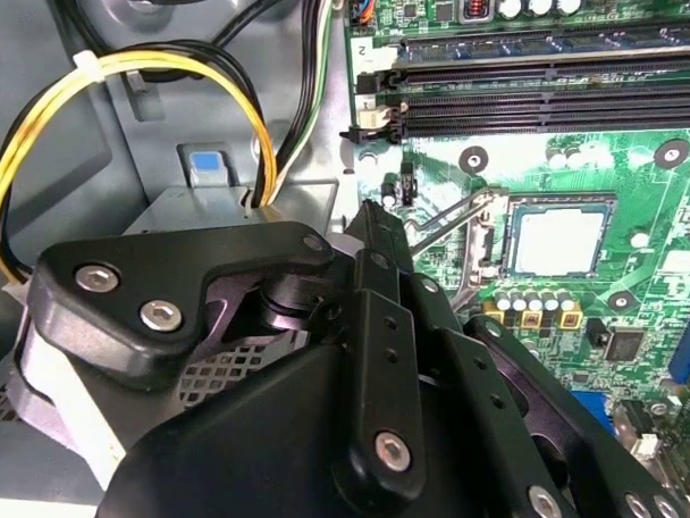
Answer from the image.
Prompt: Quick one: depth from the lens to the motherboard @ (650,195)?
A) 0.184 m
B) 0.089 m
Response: A

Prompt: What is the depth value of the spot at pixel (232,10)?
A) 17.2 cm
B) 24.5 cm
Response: A

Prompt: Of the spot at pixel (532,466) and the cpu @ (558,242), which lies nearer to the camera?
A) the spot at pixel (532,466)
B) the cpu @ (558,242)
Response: A

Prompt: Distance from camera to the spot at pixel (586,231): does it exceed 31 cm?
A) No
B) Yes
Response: A

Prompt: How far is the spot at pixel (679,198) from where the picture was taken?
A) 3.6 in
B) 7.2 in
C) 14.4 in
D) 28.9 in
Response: B

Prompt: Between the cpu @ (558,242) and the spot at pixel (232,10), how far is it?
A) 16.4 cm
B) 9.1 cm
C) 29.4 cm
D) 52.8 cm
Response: A

